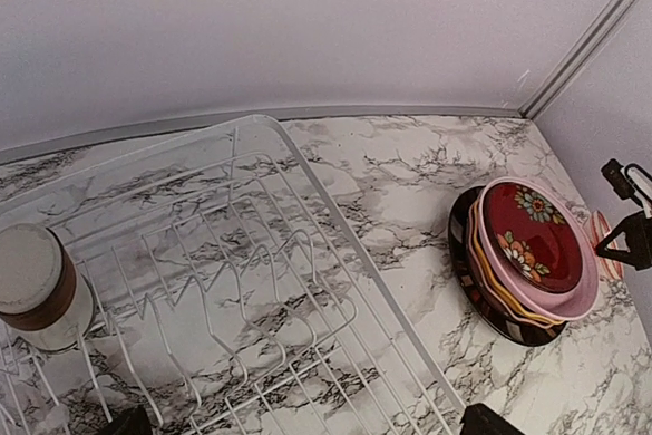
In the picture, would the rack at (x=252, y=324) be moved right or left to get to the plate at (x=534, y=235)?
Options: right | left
right
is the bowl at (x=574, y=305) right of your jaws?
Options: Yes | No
Yes
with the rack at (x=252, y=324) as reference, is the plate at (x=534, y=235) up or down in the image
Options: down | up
up
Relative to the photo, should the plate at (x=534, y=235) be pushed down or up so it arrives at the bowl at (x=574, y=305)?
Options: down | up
down
